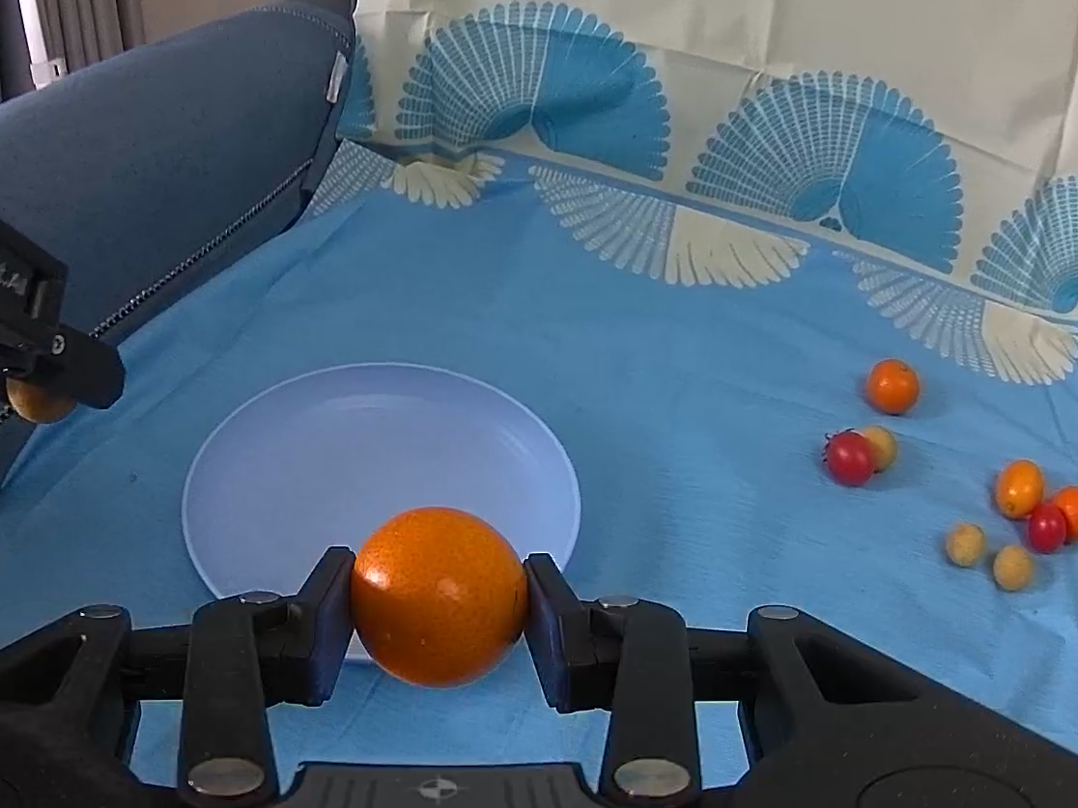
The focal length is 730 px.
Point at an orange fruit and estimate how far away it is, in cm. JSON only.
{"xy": [439, 589], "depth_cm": 11.6}
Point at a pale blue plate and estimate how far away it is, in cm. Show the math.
Pixel: (327, 454)
Edges: (183, 493), (566, 454)
Span in the image = √((566 - 183)² + (493 - 454)²) = 385 px
True span ≈ 19.4 cm
Depth = focal length · true span / span in the image = 730 · 19.4 / 385 = 36.8 cm
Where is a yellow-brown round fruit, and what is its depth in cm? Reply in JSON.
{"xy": [1014, 568], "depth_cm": 30.6}
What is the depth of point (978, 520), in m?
0.352
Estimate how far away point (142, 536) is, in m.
0.343
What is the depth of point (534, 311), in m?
0.505
